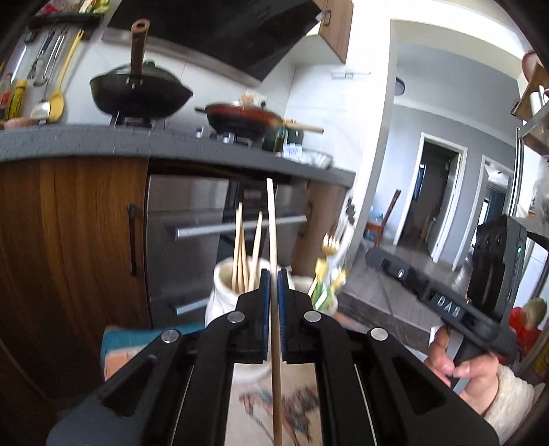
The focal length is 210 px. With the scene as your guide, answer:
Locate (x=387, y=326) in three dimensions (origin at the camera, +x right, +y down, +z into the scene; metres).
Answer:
(0.764, 0.671, 1.132)

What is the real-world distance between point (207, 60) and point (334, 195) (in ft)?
3.01

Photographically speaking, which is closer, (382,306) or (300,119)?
(300,119)

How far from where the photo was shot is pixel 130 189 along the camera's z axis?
315mm

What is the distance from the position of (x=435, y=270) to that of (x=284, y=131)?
295.9cm

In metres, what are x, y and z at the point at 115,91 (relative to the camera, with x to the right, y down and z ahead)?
(-0.394, -0.338, 0.340)

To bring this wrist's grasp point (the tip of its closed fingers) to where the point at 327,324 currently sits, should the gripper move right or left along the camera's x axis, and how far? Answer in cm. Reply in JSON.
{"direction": "right", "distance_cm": 2.1}

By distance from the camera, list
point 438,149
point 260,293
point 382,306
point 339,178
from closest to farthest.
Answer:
point 260,293 → point 339,178 → point 382,306 → point 438,149

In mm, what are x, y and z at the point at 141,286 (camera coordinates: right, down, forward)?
(-289, 137, 392)

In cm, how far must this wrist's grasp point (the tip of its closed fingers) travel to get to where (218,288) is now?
7.8

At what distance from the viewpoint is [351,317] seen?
1.19m

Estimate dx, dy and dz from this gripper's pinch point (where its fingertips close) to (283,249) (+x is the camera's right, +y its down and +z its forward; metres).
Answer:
(0.044, 0.060, 0.674)

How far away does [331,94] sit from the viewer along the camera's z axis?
1.10 meters

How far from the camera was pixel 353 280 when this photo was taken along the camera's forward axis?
170.7cm

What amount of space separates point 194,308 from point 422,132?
12.876ft

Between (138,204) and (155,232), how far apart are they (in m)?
0.07

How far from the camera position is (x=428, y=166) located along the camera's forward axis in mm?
3627

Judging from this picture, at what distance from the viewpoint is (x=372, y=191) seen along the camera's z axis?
3.917 feet

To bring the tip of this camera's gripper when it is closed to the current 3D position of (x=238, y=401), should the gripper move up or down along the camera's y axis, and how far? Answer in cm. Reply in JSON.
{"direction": "down", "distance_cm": 18.3}

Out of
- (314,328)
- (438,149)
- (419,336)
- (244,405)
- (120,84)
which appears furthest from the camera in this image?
(438,149)

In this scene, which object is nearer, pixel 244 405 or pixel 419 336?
pixel 244 405

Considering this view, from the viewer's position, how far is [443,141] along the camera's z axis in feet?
8.04

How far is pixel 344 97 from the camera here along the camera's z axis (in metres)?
1.05

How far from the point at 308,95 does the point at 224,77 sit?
58.2 cm

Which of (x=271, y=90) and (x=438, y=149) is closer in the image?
(x=271, y=90)

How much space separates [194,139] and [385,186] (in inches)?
141.49

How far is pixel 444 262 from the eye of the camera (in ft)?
9.15
